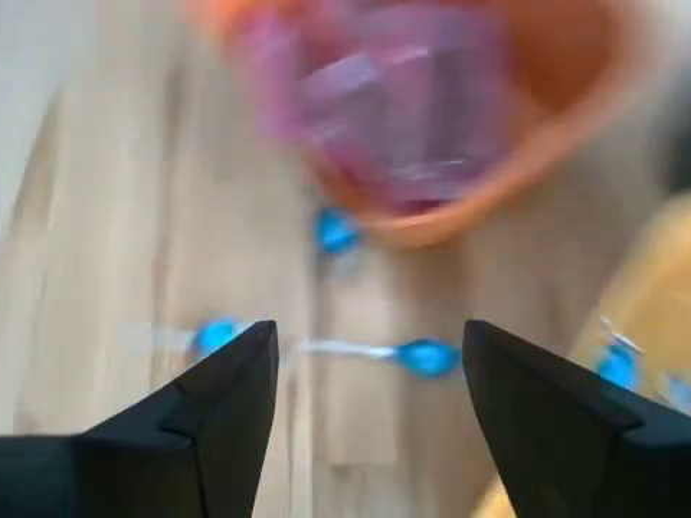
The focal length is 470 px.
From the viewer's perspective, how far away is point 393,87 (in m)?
0.25

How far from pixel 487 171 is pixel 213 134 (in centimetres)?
17.6

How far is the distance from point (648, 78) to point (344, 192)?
0.18 meters

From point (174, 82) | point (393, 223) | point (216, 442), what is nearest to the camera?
point (216, 442)

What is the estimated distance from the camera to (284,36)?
28.0 centimetres

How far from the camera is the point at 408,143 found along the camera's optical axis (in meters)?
0.25

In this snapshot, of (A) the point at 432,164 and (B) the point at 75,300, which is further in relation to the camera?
(B) the point at 75,300

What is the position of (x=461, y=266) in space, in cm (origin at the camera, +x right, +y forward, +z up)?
(6.2, 25.2, -0.4)

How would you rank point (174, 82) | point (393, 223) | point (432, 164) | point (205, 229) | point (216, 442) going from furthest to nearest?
point (174, 82), point (205, 229), point (432, 164), point (393, 223), point (216, 442)

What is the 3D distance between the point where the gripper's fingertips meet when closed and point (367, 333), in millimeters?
143

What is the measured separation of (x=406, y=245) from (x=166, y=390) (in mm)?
200

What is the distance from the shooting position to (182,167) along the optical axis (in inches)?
11.90

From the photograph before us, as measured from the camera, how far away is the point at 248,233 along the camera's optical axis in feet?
0.92

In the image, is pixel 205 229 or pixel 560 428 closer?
pixel 560 428

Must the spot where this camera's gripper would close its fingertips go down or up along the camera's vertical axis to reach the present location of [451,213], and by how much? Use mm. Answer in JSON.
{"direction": "up", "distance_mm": 37}

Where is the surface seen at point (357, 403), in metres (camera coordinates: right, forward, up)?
(0.006, 0.240, -0.074)

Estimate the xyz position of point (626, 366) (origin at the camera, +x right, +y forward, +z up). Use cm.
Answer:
(13.0, 21.8, -5.0)

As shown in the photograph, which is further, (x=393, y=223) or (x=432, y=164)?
(x=432, y=164)

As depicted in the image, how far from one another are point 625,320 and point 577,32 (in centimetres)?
13.7

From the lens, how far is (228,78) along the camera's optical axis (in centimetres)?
31.7

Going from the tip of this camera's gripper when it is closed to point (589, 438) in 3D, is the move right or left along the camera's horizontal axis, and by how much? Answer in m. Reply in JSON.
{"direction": "right", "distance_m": 0.025}

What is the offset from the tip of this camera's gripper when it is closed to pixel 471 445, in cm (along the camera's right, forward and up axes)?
(5.3, 11.6, -7.1)

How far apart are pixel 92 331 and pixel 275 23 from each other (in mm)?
218

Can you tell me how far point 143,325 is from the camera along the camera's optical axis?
0.27m

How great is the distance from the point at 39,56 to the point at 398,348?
0.35 m

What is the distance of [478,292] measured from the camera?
247 mm

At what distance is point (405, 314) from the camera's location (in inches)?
9.85
